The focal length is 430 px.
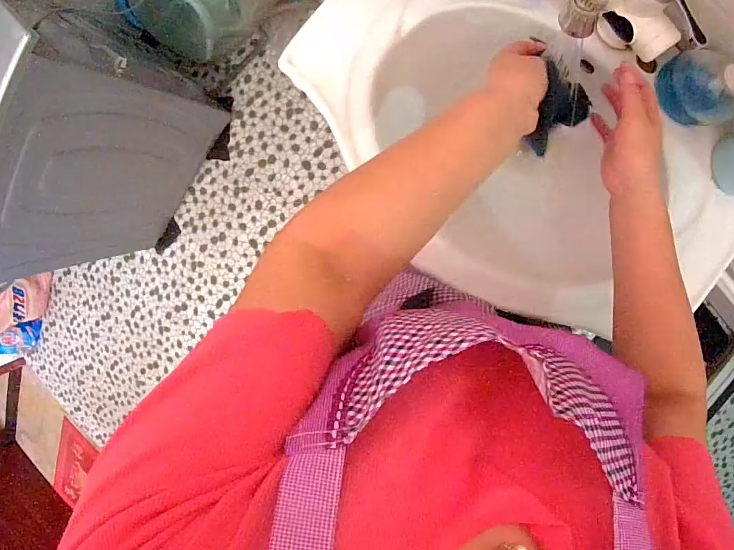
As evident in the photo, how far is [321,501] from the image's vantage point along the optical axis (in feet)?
0.52

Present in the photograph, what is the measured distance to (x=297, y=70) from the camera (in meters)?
0.48

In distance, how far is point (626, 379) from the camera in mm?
268

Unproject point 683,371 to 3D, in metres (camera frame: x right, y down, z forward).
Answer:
(0.261, 0.079, 0.278)

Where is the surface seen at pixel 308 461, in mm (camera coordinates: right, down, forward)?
(-27, 81, 174)

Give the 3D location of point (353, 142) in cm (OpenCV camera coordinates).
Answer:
(-1.8, -15.6, 49.1)

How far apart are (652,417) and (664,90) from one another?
1.211 feet

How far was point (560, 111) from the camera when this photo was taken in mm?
461

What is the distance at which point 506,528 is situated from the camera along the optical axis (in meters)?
0.16

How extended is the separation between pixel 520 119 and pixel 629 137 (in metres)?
0.11

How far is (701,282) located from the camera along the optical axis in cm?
42.6

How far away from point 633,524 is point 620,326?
0.729ft

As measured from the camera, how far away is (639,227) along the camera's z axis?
1.041ft

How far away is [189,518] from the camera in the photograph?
142 mm

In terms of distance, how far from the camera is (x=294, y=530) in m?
0.15
